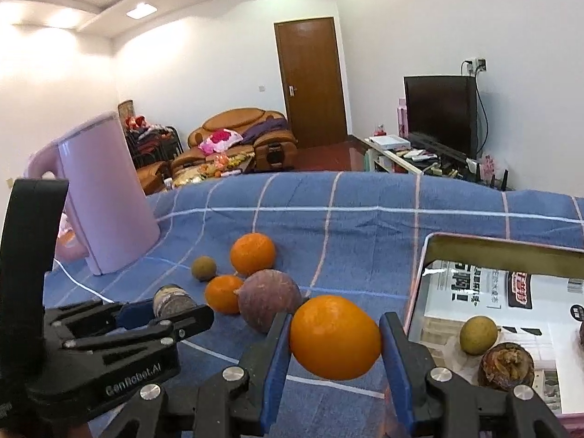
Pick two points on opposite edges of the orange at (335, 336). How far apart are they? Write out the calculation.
True size ≈ 3.3 cm
Endpoints: (310, 372), (357, 306)
Size in pixels = sqrt((357 - 310)^2 + (372 - 306)^2) = 81 px
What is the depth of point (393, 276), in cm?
25.1
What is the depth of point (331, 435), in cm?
13.6
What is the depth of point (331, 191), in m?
0.30
